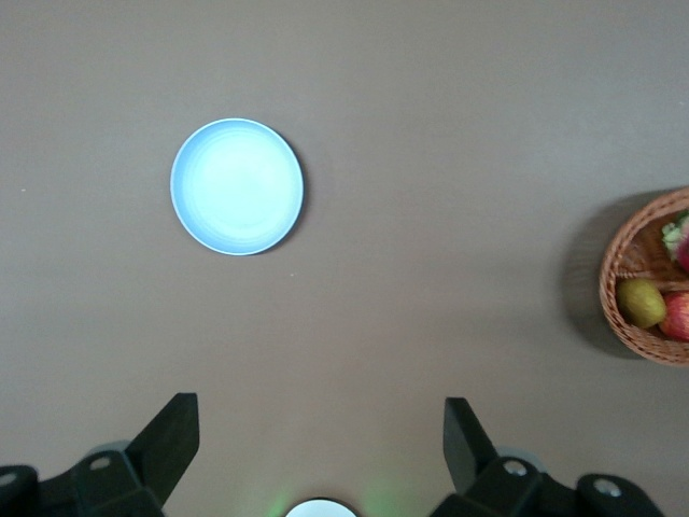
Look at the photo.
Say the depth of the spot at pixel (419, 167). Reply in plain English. Looking through the camera, the spot at pixel (419, 167) is about 61.1 centimeters away.
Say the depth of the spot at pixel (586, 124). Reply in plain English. Looking through the camera, the spot at pixel (586, 124) is about 58.5 centimeters away.
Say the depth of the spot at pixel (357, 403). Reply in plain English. Looking through the camera, the spot at pixel (357, 403) is about 67.4 centimeters away.
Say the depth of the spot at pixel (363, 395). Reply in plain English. Looking through the camera, the spot at pixel (363, 395) is about 67.1 centimeters away.
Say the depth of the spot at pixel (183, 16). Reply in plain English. Looking through the camera, the spot at pixel (183, 16) is about 60.2 centimeters away.
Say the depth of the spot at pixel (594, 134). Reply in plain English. Looking through the camera, the spot at pixel (594, 134) is about 58.6 centimeters away.
